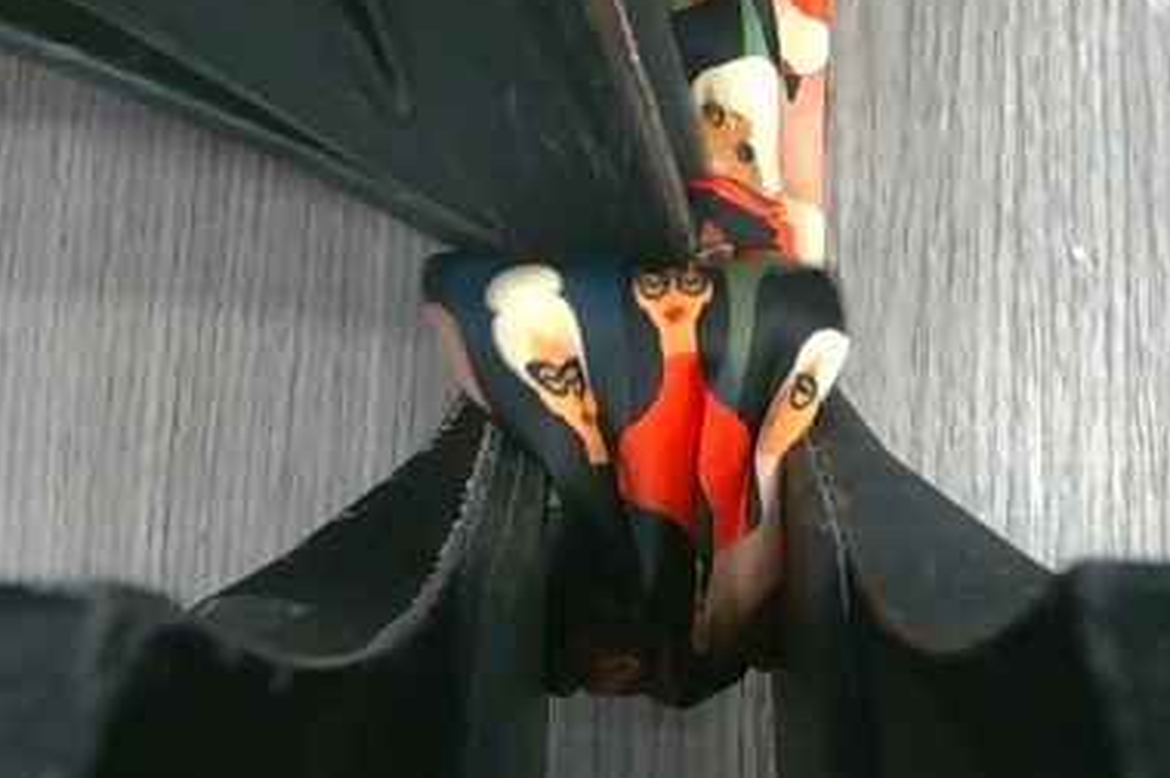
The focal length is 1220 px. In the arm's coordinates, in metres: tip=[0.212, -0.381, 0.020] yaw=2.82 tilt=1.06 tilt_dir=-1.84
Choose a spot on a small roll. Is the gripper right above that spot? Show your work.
Small roll: at (643, 384)
Going straight down, the gripper lands at: (664, 383)
Offset right in the picture ≈ 0.003 m
Offset up in the picture ≈ -0.002 m
Picture right, in the arm's axes = (cos(yaw), sin(yaw)) = (cos(2.82), sin(2.82)) = (-0.949, 0.316)
Picture up, in the arm's axes = (-sin(yaw), cos(yaw)) = (-0.316, -0.949)
Move = offset right × picture right + offset up × picture up = 0.003 × (-0.949, 0.316) + (-0.002) × (-0.316, -0.949) = (-0.002, 0.003) m
Target = tip + move = (0.212, -0.381) + (-0.002, 0.003) = (0.210, -0.378) m
Distance to move = √((-0.002)² + 0.003²) = 0.004 m
Lined up (within 0.02 m)? 0.004 < 0.02, so yes
